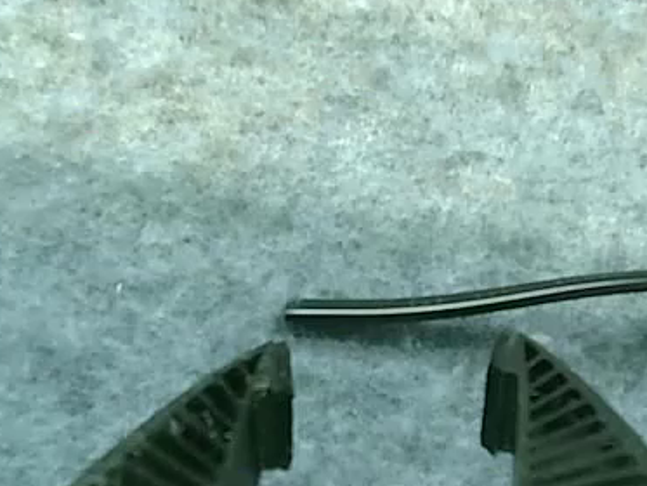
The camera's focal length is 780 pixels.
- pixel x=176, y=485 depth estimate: 9.4 centimeters
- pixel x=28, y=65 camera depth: 14.7 centimeters
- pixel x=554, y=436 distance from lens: 10.1 centimeters
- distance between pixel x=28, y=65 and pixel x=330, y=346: 7.6 centimeters
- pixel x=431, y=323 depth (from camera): 14.3 centimeters
